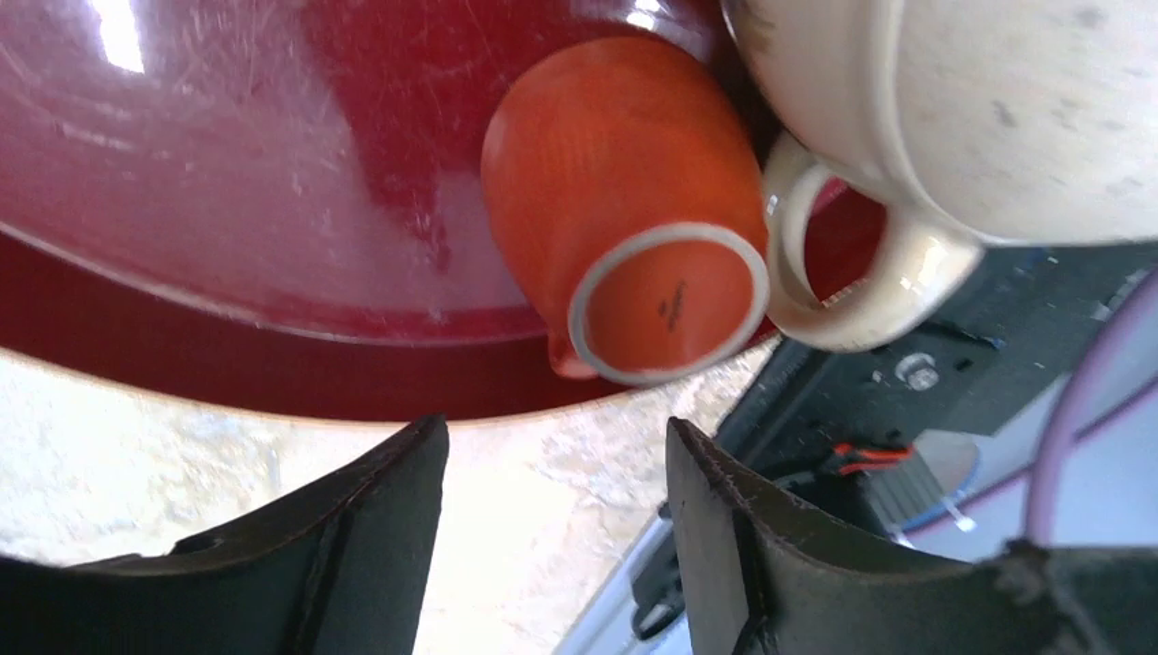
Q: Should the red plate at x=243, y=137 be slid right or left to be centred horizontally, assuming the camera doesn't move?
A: right
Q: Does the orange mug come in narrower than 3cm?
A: no
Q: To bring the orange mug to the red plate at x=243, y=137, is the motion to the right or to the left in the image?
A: left
